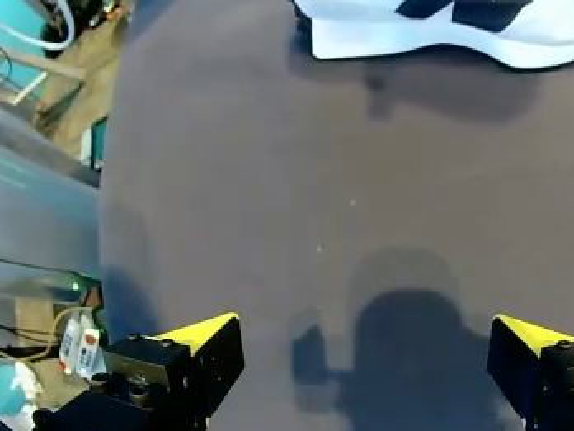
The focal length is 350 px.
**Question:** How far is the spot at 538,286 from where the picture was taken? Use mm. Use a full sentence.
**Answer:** The distance between the lens and the spot at 538,286 is 174mm.

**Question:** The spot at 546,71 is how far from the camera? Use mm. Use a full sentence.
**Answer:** In camera coordinates, the spot at 546,71 has a depth of 194mm.

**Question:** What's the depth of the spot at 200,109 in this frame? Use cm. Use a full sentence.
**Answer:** The distance between the lens and the spot at 200,109 is 28.7cm.

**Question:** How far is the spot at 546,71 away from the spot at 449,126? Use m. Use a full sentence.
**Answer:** The real-world distance between the spot at 546,71 and the spot at 449,126 is approximately 0.099m.

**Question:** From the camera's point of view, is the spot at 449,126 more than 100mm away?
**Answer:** yes

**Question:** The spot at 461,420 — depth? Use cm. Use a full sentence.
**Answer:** The camera is separated from the spot at 461,420 by 17.4cm.

